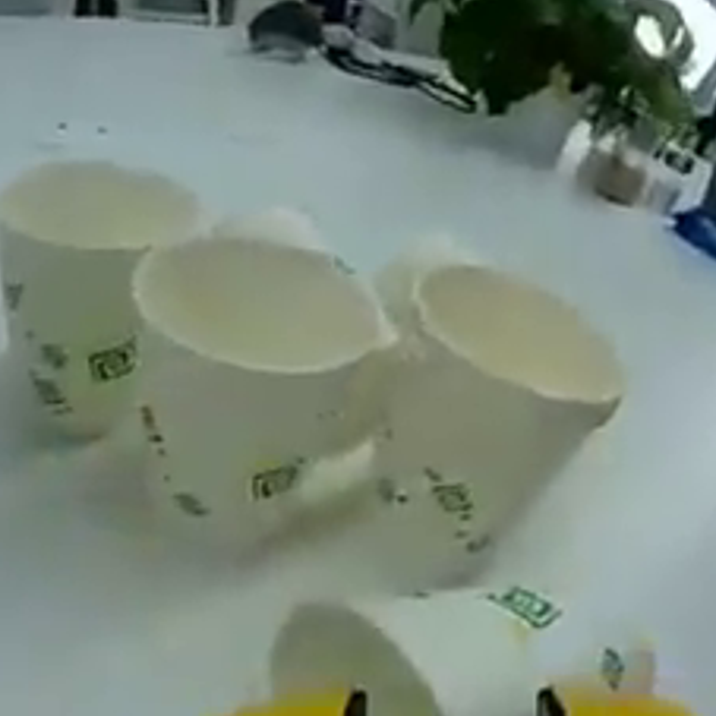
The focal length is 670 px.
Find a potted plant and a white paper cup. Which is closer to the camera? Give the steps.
Potted plant: at (540, 33), depth ≈ 72.8 cm
White paper cup: at (477, 449), depth ≈ 19.1 cm
Depths: 19.1 < 72.8
Closer to the camera: white paper cup
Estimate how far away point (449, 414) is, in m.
0.189
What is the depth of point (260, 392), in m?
0.162
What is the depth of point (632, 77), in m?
0.779
